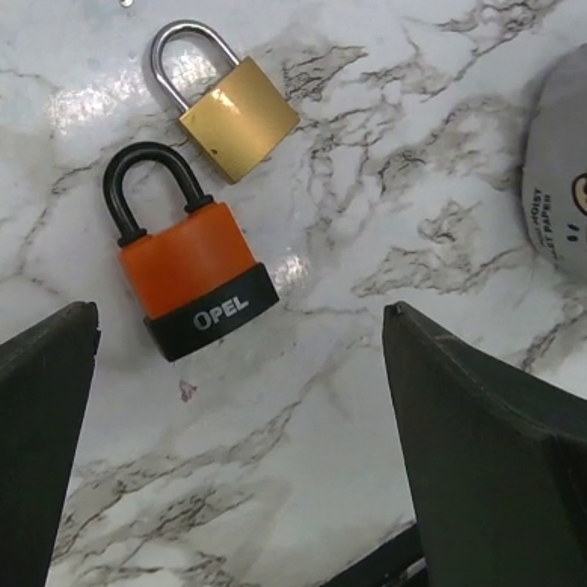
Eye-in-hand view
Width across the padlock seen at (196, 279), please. 4.2 cm
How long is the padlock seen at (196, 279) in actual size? 7.3 cm
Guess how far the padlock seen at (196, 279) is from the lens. 20.1 cm
